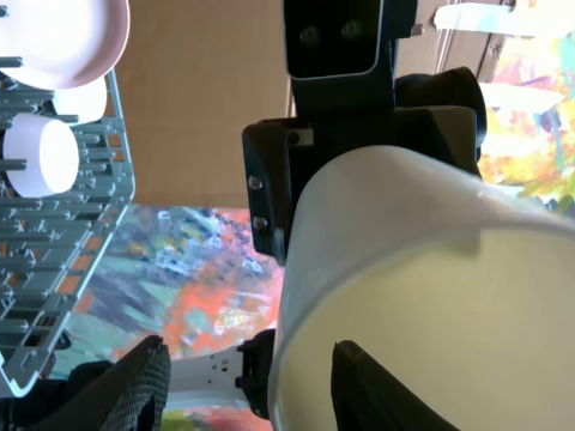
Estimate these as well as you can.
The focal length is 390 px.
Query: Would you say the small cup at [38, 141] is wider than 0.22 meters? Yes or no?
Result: No.
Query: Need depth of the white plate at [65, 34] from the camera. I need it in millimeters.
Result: 476 millimeters.
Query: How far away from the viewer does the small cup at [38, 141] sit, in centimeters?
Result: 47.9 centimeters.
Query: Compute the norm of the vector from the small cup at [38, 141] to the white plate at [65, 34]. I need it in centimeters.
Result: 13.7 centimeters.
